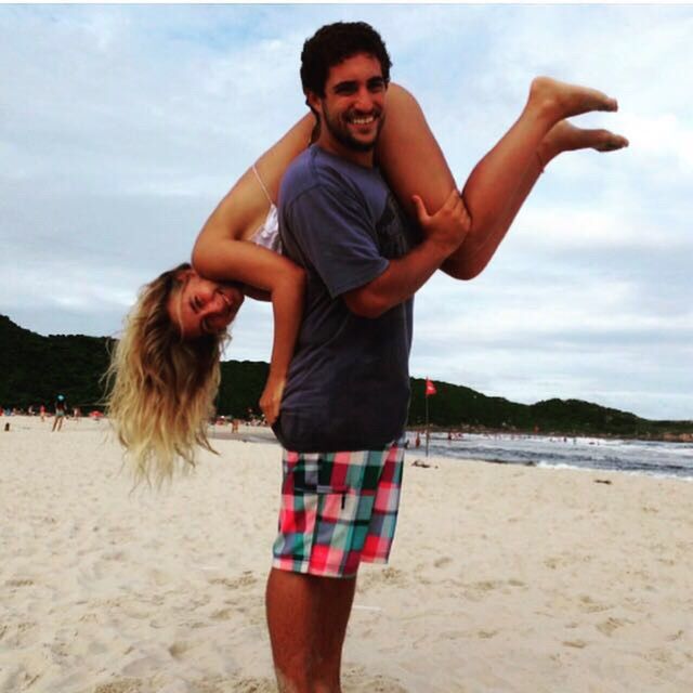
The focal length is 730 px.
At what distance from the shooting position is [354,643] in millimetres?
3885

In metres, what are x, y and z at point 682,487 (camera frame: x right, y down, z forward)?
(7.37, 3.10, 16.09)

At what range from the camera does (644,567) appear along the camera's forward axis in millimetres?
6570

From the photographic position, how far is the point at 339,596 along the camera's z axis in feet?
6.74

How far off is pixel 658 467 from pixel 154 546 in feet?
95.8

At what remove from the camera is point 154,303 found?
2.17 metres

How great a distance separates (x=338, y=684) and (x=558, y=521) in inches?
315

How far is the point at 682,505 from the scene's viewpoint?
40.7ft

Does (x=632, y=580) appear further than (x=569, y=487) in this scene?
No

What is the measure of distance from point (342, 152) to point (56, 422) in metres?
37.6

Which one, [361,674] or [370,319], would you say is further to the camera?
[361,674]

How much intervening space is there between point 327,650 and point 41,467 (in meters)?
13.0

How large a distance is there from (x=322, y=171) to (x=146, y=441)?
108 cm

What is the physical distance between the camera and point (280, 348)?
1.85 m

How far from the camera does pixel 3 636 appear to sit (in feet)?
12.7

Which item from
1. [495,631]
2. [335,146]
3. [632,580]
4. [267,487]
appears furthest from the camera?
[267,487]

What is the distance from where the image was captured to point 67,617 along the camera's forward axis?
4.22 meters

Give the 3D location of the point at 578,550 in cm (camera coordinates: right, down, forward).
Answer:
(233, 205, 736)

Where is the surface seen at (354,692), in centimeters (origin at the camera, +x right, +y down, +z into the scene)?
(3, 144, 306)

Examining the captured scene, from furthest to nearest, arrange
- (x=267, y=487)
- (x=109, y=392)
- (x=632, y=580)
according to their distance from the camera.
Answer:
(x=267, y=487)
(x=632, y=580)
(x=109, y=392)

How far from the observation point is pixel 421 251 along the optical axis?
5.61ft

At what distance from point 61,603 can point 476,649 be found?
8.33 ft

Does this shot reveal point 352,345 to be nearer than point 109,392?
Yes
